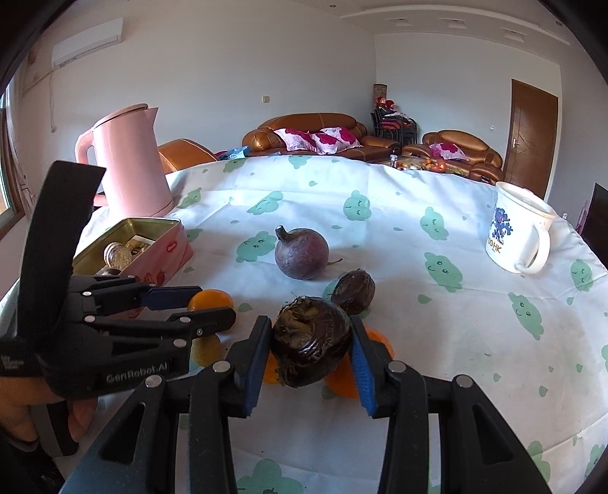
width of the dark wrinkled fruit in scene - 1.4 in.
